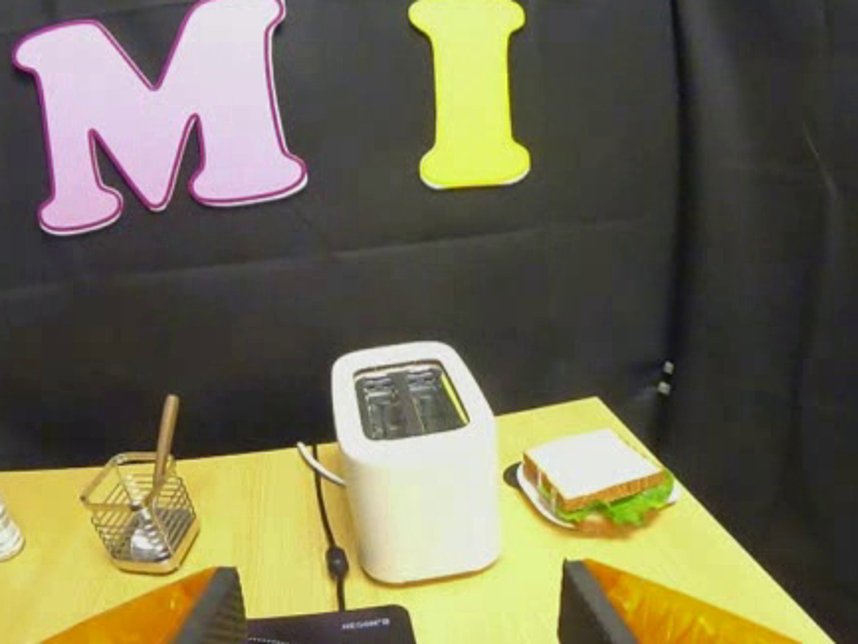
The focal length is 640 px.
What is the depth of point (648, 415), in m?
1.121
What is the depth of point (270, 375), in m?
0.919
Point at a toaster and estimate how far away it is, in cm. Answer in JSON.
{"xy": [417, 462], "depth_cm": 46.9}
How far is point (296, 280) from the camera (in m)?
0.893
